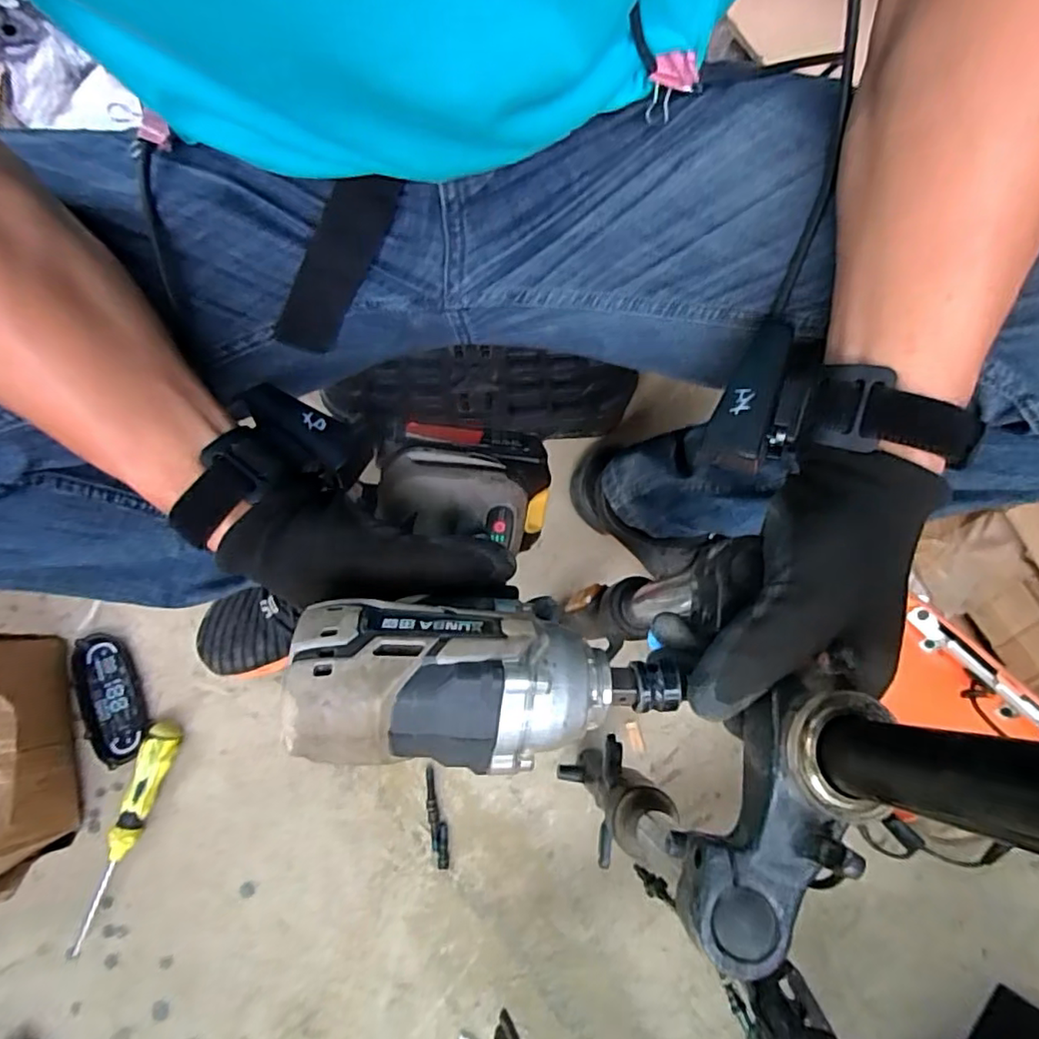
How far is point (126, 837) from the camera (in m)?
0.556
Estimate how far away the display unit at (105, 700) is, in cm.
60.5
